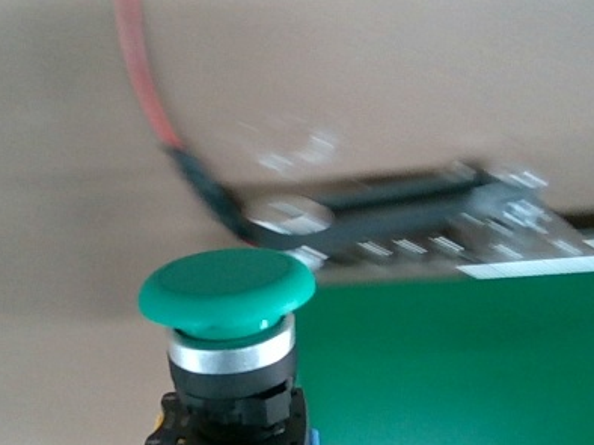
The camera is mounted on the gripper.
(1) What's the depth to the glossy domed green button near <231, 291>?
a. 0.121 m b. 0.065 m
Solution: a
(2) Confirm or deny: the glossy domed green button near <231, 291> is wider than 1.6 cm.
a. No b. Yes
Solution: b
